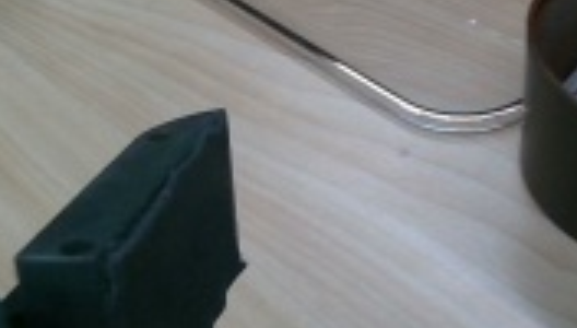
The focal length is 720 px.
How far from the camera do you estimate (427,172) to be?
255mm

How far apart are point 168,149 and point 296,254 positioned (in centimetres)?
16.1

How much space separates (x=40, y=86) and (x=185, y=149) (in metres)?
0.254

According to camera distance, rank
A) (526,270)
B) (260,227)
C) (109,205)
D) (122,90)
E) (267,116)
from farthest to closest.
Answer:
(122,90)
(267,116)
(260,227)
(526,270)
(109,205)

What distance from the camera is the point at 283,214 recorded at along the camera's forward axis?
256 mm

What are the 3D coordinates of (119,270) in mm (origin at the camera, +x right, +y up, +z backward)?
(-15, -10, -70)

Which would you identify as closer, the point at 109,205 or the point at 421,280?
the point at 109,205

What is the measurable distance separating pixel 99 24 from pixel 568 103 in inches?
9.12

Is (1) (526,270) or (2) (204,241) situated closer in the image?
(2) (204,241)

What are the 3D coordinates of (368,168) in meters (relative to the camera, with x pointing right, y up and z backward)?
(0.030, -0.002, -0.261)

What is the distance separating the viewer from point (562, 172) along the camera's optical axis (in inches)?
8.18

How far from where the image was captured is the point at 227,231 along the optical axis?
9.6cm

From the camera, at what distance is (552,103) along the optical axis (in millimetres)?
194

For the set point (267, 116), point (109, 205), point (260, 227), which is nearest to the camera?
point (109, 205)

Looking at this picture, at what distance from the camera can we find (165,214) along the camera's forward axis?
0.079 m

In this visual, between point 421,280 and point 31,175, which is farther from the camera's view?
point 31,175

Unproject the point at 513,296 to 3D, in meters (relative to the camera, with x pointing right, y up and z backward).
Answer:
(0.070, -0.042, -0.219)

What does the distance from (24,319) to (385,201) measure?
18.8cm

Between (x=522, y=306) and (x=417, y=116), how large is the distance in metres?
0.086

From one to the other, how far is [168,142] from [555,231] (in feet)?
0.573

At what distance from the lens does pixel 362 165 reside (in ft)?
0.860

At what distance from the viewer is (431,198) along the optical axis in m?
0.247

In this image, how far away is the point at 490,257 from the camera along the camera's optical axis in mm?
229
